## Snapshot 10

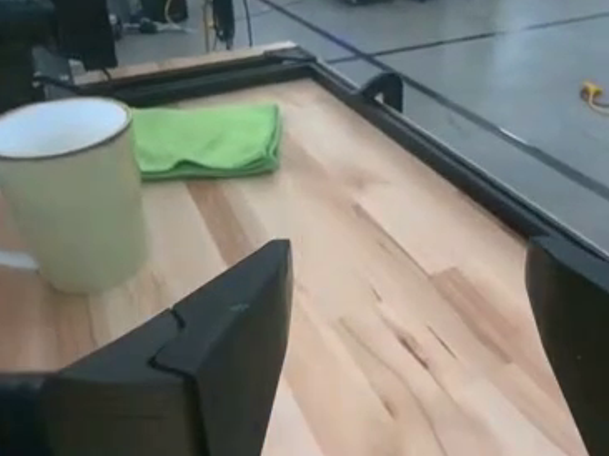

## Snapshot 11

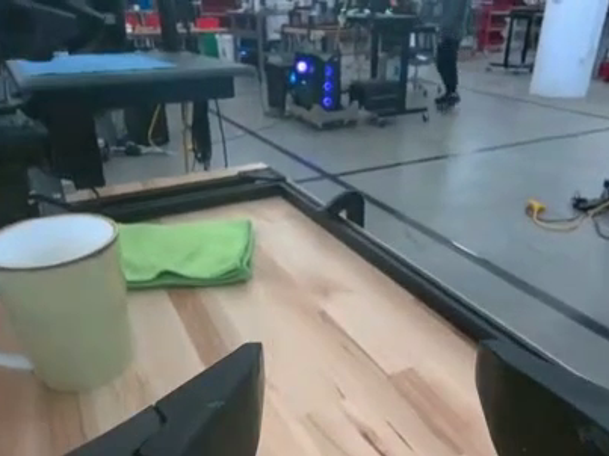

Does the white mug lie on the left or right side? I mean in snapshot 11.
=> Left
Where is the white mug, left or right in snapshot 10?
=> Left
